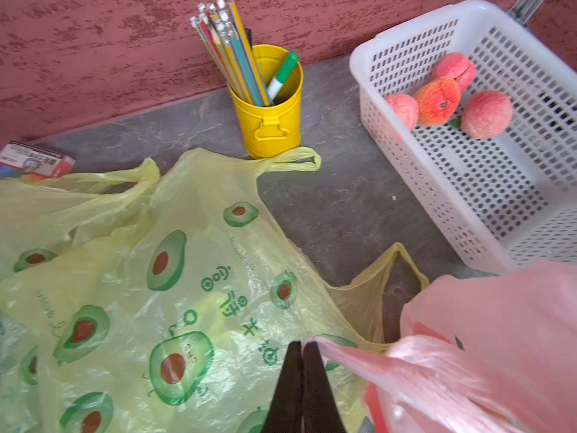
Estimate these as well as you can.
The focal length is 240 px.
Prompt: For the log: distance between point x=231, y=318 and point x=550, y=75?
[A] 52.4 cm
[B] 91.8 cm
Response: A

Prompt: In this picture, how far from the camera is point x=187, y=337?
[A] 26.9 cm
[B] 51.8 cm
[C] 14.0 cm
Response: A

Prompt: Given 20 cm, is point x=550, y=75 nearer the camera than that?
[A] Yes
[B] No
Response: B

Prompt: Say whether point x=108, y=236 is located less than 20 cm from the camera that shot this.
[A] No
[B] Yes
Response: A

